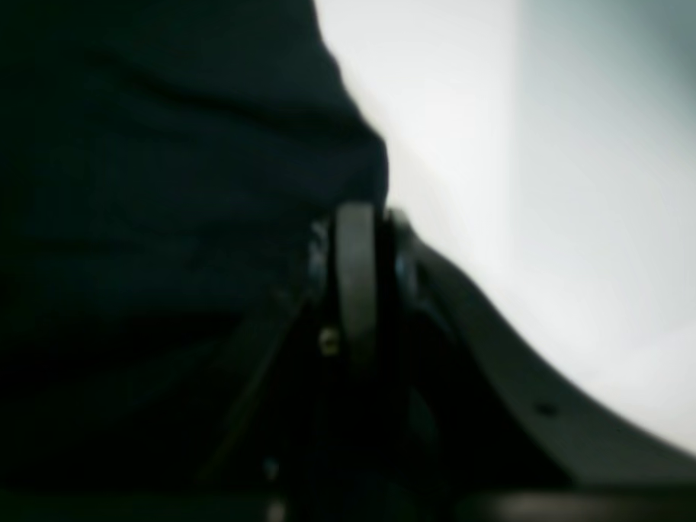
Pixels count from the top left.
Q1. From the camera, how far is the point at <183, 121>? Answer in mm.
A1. 142

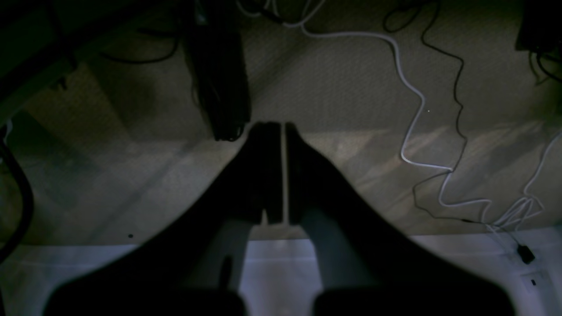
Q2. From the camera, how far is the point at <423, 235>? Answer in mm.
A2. 1215

